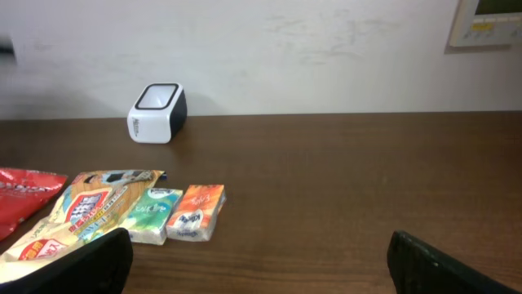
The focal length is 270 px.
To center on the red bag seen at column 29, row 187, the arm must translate left.
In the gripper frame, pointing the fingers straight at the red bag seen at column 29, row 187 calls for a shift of 12.8 inches left and 5.3 inches down.
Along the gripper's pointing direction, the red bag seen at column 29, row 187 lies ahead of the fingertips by 9.3 inches.
